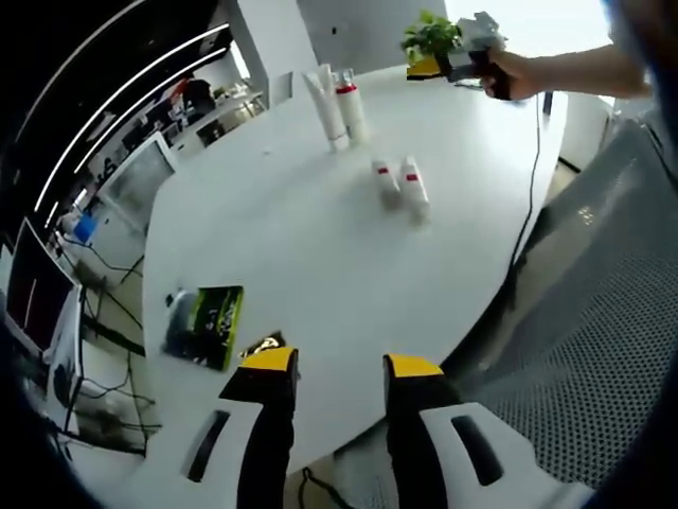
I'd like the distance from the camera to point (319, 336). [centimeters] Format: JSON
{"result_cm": 21.9}

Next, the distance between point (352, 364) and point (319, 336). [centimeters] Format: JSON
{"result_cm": 4.5}

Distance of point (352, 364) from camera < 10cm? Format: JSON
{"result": false}

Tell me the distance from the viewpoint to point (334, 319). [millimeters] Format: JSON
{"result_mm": 226}

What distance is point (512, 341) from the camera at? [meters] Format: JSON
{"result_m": 0.161}

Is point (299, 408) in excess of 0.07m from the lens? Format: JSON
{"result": true}

